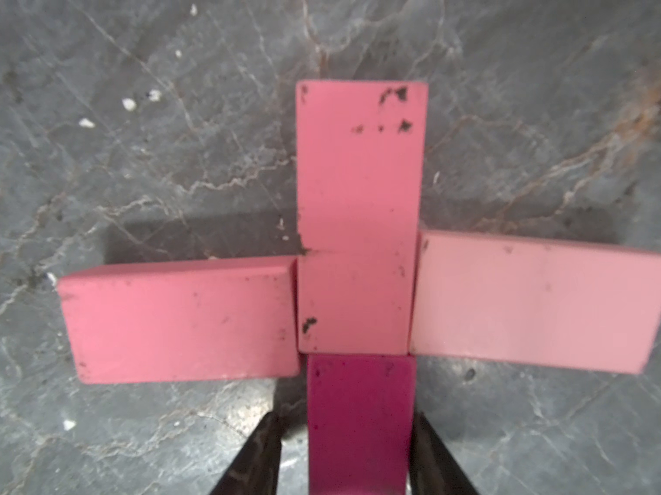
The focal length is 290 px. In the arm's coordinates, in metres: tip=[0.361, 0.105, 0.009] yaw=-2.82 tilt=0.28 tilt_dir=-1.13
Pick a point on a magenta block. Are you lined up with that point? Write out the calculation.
Magenta block: pixel (359, 428)
Where the gripper would land: (349, 426)
Gap right in the image ~ 0.003 m
Gap up in the image ~ 0.010 m
Image right, in the arm's axes = (cos(yaw), sin(yaw)) = (cos(-2.82), sin(-2.82)) = (-0.949, -0.316)
Image up, in the arm's axes = (-sin(yaw), cos(yaw)) = (0.316, -0.949)
Move = gap right * image right + gap up * image up = 0.003 * (-0.949, -0.316) + 0.010 * (0.316, -0.949) = (0.000, -0.010) m
Target = tip + move = (0.361, 0.105) + (0.000, -0.010) = (0.361, 0.095) m
Distance to move = sqrt(0.000**2 + (-0.010)**2) = 0.010 m
Lined up (within 0.02 m)? 0.010 < 0.02, so yes
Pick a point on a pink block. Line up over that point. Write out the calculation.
Pink block: pixel (359, 181)
Where the gripper would land: (349, 426)
Gap right in the image ~ 0.003 m
Gap up in the image ~ 0.071 m
Image right, in the arm's axes = (cos(yaw), sin(yaw)) = (cos(-2.82), sin(-2.82)) = (-0.949, -0.316)
Image up, in the arm's axes = (-sin(yaw), cos(yaw)) = (0.316, -0.949)
Move = gap right * image right + gap up * image up = 0.003 * (-0.949, -0.316) + 0.071 * (0.316, -0.949) = (0.020, -0.068) m
Target = tip + move = (0.361, 0.105) + (0.020, -0.068) = (0.381, 0.037) m
Distance to move = sqrt(0.020**2 + (-0.068)**2) = 0.071 m
Lined up before moving (within 0.02 m)? 0.071 >= 0.02, so no
